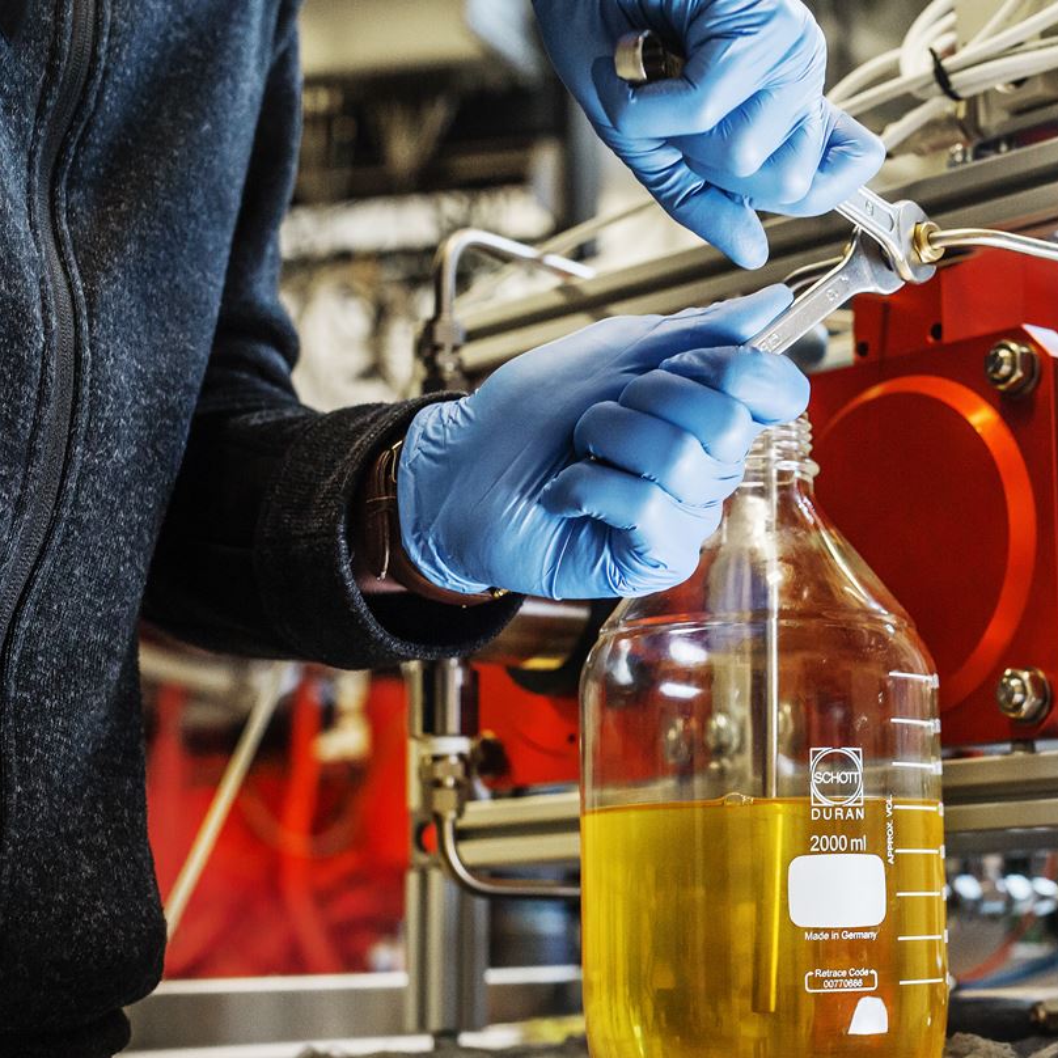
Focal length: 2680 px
What would you say the width of the blue nitrile glove @ (595, 456) is?
a. 9 cm b. 5 cm
=> a
depth from camera for the open-end wrench @ (858, 208)
a. 153 cm b. 30 cm c. 52 cm d. 89 cm
=> d
I'd like the distance from the camera to the red painted housing @ (961, 515).
a. 105 cm b. 164 cm
=> a
